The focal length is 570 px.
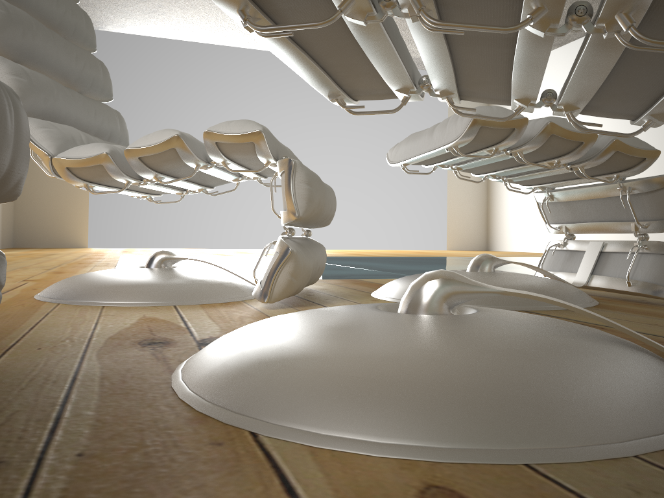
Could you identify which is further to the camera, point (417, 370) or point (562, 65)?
point (562, 65)

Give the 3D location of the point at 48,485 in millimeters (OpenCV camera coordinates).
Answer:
(-162, 145, 329)

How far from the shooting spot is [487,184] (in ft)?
26.7

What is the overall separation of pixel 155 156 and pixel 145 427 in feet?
2.74

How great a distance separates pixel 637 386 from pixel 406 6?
0.37 metres

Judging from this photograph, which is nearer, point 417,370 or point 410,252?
point 417,370

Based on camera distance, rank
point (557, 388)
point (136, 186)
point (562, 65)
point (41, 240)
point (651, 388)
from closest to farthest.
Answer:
point (557, 388)
point (651, 388)
point (136, 186)
point (41, 240)
point (562, 65)

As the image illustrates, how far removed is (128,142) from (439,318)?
139 cm

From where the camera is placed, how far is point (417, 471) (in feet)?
1.17

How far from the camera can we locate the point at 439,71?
0.68m

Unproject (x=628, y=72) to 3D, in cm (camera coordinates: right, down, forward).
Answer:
(30, -16, 58)

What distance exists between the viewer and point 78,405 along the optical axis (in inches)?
19.0

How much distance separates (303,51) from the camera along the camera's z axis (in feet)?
2.10

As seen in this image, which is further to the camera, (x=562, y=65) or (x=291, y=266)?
(x=562, y=65)

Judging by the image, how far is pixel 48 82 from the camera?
4.30ft

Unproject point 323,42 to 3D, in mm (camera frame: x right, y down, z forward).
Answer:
(-9, -203, 615)

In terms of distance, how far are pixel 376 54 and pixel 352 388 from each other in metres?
0.38

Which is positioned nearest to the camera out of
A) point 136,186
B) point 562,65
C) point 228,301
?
point 228,301

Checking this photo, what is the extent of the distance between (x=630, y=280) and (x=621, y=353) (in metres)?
0.96

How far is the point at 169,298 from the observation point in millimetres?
1202

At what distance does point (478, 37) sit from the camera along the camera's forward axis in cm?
56

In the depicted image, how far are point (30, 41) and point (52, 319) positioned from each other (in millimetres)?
707

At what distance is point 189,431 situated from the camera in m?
0.42
